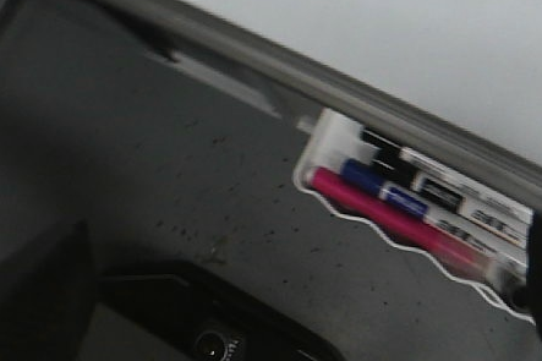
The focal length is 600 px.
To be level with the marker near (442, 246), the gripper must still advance 0.228 metres.
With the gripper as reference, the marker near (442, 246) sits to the right.
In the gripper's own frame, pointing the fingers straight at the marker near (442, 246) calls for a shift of 0.084 metres to the right and 0.157 metres down.
